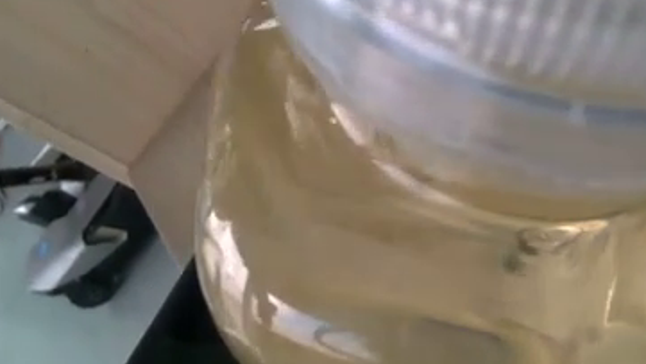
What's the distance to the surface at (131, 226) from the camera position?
About 179.4 cm.
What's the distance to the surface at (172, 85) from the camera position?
About 66.1 cm.
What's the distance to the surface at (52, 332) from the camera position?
About 195.1 cm.
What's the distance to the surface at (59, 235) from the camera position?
About 176.2 cm.
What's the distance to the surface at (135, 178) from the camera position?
About 66.6 cm.
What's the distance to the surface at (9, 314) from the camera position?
About 216.5 cm.
